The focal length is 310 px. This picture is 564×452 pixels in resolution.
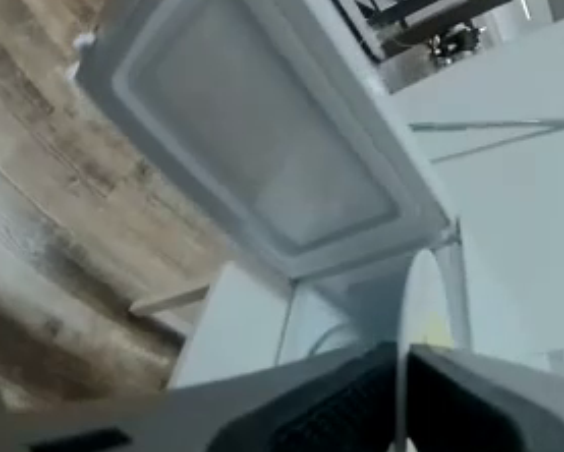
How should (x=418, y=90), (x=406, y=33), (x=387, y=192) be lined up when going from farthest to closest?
(x=406, y=33)
(x=418, y=90)
(x=387, y=192)

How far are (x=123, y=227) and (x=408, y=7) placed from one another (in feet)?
8.405

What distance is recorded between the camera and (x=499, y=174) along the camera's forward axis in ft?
2.103

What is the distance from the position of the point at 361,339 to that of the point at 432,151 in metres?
0.716

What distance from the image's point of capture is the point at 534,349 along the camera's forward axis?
0.388 metres

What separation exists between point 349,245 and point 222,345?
0.176 meters

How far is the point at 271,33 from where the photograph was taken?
201mm

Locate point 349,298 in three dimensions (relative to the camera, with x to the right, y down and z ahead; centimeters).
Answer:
(8.7, 10.0, 41.5)

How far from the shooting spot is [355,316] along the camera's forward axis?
43.6cm

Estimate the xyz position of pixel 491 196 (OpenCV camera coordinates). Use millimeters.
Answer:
(501, -64, 627)

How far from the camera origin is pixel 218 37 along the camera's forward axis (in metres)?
0.216

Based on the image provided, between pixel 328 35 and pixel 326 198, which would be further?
pixel 326 198

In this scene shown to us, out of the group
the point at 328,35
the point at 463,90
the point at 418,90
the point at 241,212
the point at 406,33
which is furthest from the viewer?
the point at 406,33

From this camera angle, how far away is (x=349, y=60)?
19.5 cm

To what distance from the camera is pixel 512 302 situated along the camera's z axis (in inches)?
18.22

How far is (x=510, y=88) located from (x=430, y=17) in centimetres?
176.7

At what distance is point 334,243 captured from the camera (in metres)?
0.342

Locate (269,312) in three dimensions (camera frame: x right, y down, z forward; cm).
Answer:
(-1.8, 10.8, 40.1)

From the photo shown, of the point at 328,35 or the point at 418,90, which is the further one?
the point at 418,90

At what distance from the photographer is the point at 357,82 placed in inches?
7.98

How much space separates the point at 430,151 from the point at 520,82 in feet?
1.396

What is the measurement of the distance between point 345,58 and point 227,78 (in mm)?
98

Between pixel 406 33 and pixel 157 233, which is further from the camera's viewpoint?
pixel 406 33
